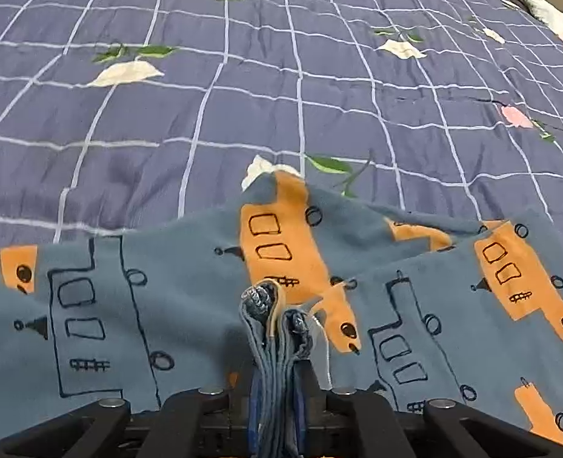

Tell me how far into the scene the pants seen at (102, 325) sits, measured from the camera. approx. 6.7 inches
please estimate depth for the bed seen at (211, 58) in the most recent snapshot approx. 13.6 inches
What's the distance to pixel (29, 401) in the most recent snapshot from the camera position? approx. 5.6 inches
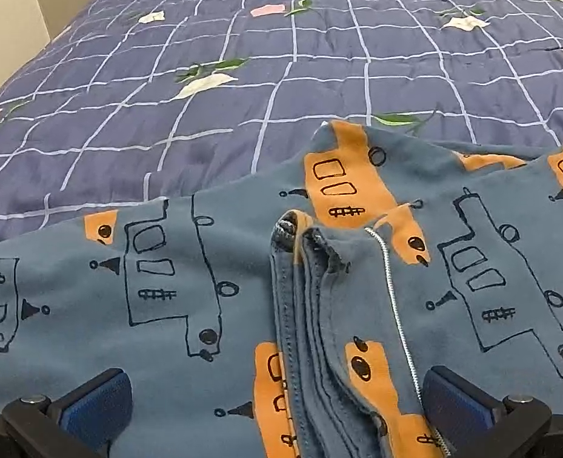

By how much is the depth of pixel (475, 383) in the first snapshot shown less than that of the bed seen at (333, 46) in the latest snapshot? 8.0 inches
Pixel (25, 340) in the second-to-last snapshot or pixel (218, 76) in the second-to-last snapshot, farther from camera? pixel (218, 76) in the second-to-last snapshot
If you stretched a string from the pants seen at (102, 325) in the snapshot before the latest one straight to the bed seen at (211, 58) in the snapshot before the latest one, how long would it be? approx. 9.8 inches
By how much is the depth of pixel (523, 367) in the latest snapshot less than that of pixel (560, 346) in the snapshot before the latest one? 2.6 inches
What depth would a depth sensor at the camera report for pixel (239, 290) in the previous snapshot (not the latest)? approx. 7.9 inches
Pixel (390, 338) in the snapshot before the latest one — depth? approx. 8.0 inches
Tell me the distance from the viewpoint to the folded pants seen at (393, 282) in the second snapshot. approx. 7.0 inches
